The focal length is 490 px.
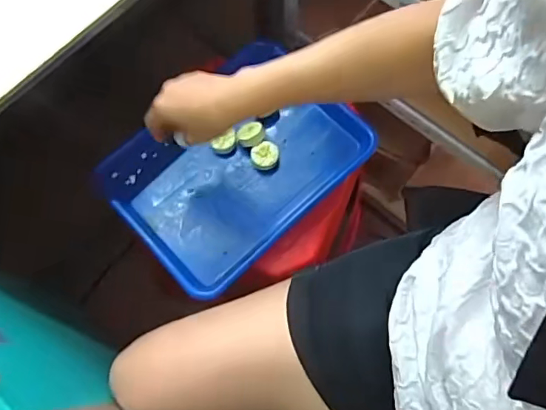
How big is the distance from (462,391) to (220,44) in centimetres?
104.5

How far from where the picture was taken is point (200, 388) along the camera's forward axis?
52.0 cm

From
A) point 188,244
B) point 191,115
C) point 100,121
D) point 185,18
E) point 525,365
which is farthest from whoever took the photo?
point 185,18

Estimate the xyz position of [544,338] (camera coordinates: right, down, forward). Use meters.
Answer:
(0.125, 0.062, 0.224)

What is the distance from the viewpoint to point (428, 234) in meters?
0.537

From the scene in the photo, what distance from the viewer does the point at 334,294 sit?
1.712ft

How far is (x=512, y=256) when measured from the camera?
0.808 feet

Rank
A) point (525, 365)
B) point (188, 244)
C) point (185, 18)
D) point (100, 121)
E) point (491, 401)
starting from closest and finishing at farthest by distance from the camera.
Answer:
1. point (525, 365)
2. point (491, 401)
3. point (188, 244)
4. point (100, 121)
5. point (185, 18)

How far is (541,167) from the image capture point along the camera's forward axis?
23.1cm

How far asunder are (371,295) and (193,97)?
27.4cm

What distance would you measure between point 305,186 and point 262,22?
2.199ft

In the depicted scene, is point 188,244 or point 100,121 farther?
point 100,121

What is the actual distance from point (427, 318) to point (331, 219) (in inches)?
10.66

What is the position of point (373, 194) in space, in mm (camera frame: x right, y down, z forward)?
(233, -25, 1126)

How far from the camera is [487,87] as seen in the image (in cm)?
27.0

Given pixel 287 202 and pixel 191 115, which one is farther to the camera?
pixel 287 202

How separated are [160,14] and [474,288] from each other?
3.286 ft

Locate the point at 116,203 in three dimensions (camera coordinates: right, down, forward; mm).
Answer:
(-214, -3, 663)

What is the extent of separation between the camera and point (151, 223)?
0.661 m

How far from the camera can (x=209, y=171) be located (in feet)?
2.286

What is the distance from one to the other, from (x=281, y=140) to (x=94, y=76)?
36.0 centimetres

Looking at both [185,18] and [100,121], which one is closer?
[100,121]

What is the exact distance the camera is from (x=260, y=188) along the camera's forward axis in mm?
690
